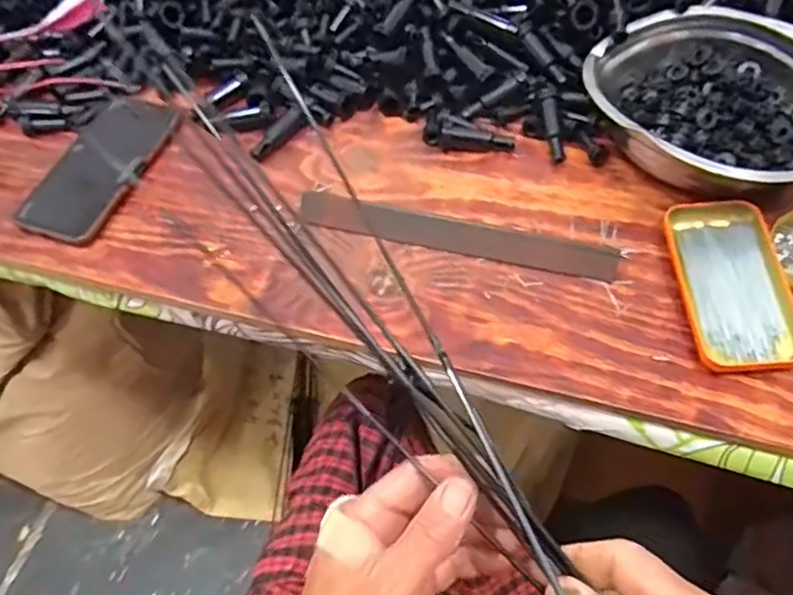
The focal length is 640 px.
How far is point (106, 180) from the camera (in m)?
0.566
